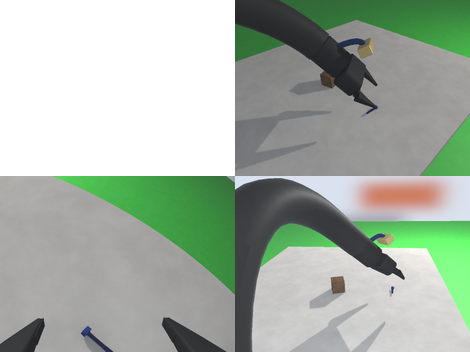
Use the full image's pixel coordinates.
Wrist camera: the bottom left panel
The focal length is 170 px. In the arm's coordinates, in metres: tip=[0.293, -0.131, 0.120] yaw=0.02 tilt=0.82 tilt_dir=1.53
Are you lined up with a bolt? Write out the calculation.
Bolt: pixel (96, 341)
Going straight down, the gripper lands at: (96, 334)
Error right in the image: about 0.000 m
Error up in the image: about -0.008 m
Image right, in the arm's axes = (cos(yaw), sin(yaw)) = (cos(0.02), sin(0.02)) = (1.000, 0.020)
Image up, in the arm's axes = (-sin(yaw), cos(yaw)) = (-0.020, 1.000)
Move = error right * image right + error up * image up = 0.000 * (1.000, 0.020) + (-0.008) * (-0.020, 1.000) = (0.000, -0.008) m
Goal = tip + move = (0.293, -0.131) + (0.000, -0.008) = (0.293, -0.139) m
Distance to move = sqrt(0.000^2 + (-0.008)^2) = 0.008 m
Lined up (within 0.02 m)? 0.008 < 0.02, so yes
